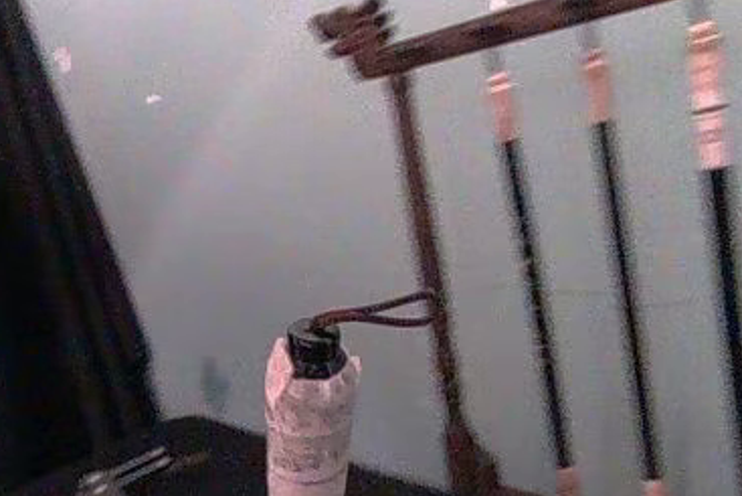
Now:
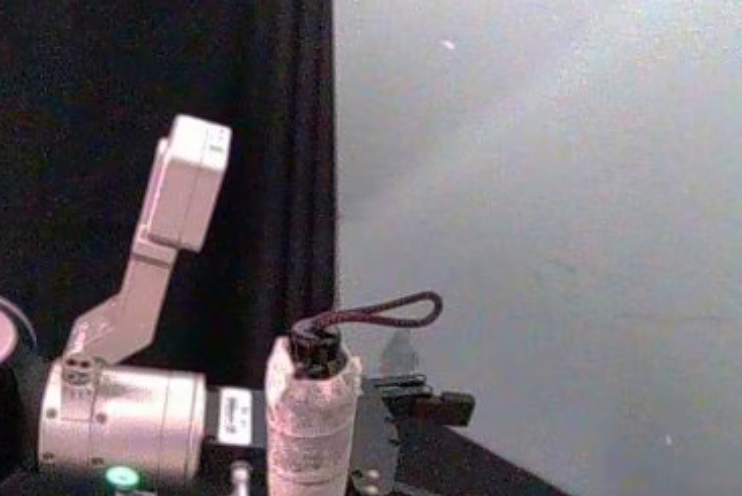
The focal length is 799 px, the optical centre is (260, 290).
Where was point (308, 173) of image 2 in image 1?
[81, 238]
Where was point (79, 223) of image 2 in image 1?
out of view
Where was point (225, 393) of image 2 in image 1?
out of view
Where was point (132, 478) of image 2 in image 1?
out of view
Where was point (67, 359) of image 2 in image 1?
out of view
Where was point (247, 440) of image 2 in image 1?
out of view
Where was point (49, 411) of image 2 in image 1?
out of view
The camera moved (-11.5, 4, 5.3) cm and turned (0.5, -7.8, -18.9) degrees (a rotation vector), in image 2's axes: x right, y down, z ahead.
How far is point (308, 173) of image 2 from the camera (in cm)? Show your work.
Match in image 1: (81, 238)
Lens distortion: small
Corrected for the turn = (81, 238) rotated by (-0.5, 7.8, 18.9) degrees = (215, 209)
Shift in x = 215 − 308 = -93 px
Pixels from centre = 215 − 260 = -45 px
Depth = (focal length × move right − pixels from centre × move ahead) / shift = (799 × (-11.5) − (-45) × 5.3) / (-93) = (-9188.5 − (-238.5)) / (-93) = -8950 / (-93) = 96.2 cm
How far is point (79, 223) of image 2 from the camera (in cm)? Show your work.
Match in image 1: out of view, so can't triangulate
Depth ≈ 88.8 cm
